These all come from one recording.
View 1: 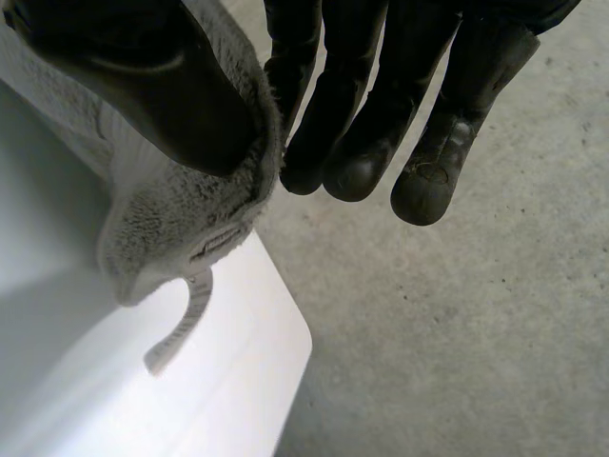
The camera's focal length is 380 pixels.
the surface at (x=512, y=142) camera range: 64.0 centimeters
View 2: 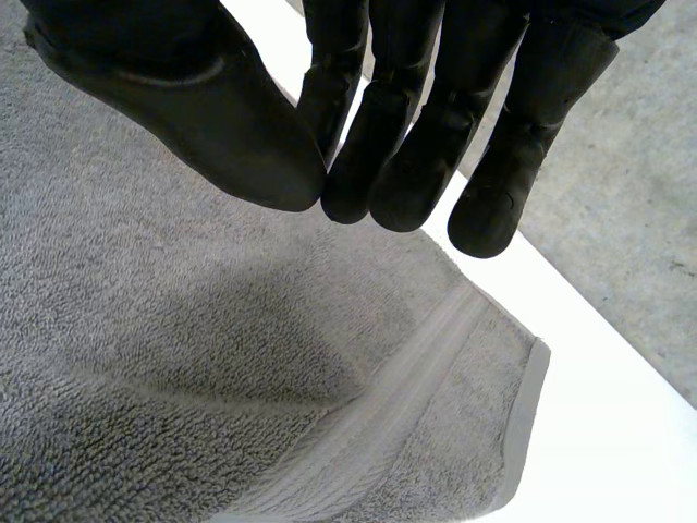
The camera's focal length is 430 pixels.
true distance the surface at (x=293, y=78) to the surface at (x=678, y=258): 52.6 centimeters
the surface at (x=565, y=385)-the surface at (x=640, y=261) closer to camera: the surface at (x=565, y=385)
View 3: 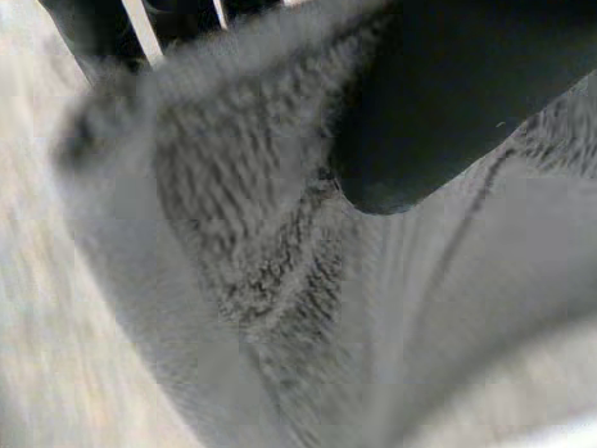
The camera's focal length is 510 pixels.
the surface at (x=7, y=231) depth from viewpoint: 60.4 centimeters
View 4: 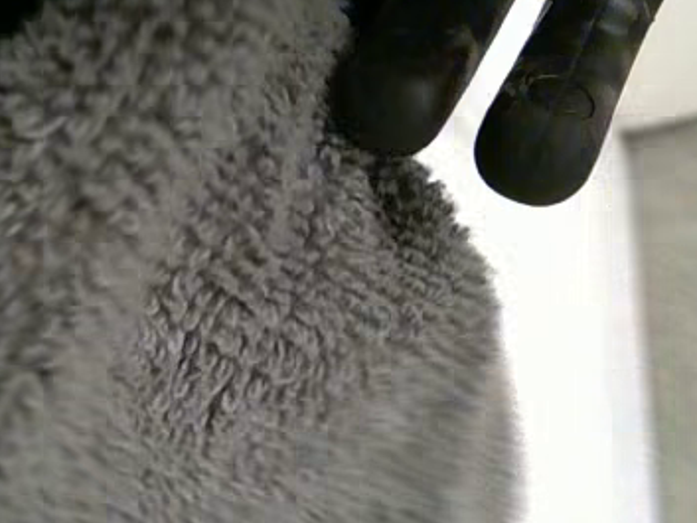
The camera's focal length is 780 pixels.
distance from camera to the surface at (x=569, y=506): 48.1 centimeters
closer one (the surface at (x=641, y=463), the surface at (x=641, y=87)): the surface at (x=641, y=463)
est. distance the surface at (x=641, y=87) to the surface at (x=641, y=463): 32.8 centimeters
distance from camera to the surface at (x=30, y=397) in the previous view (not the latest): 59.6 centimeters
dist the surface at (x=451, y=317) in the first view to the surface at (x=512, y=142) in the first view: 34.0 centimeters
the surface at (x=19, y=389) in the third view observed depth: 59.6 centimeters
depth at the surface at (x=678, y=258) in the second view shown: 51.7 centimeters
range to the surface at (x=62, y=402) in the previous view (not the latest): 59.7 centimeters
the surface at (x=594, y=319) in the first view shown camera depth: 66.6 centimeters
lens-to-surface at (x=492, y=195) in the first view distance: 66.5 centimeters
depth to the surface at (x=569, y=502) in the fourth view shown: 48.2 centimeters
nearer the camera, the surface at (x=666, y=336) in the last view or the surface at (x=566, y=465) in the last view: the surface at (x=566, y=465) in the last view
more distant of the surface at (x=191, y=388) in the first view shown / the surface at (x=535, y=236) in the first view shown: the surface at (x=535, y=236) in the first view shown
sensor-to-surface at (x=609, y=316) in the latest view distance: 63.3 centimeters
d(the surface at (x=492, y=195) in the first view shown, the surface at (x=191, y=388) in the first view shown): 57.6 centimeters
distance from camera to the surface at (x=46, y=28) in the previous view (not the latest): 61.4 centimeters
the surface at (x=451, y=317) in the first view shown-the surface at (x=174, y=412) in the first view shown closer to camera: the surface at (x=174, y=412) in the first view shown
